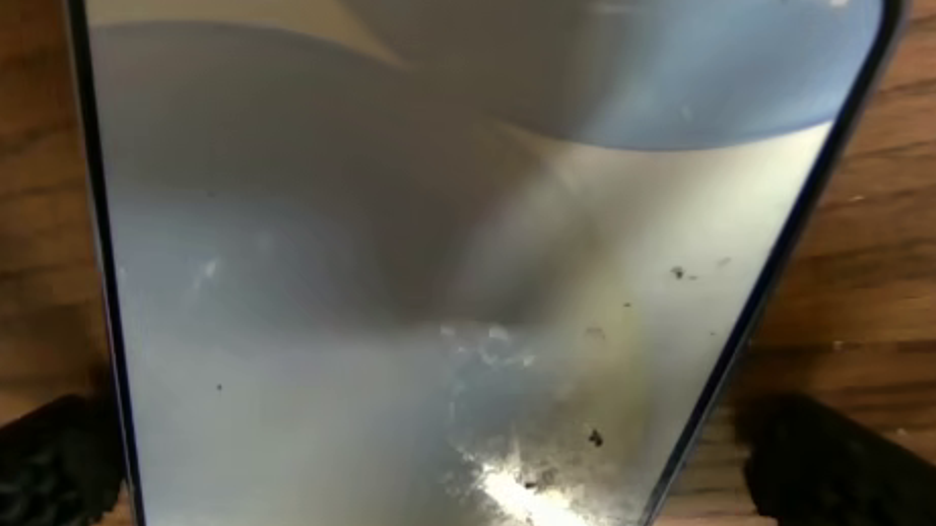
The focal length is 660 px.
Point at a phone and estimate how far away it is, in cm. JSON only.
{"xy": [476, 88], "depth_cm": 6.8}
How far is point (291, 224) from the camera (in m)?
0.076
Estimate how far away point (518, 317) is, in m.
0.082
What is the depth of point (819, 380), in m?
0.091
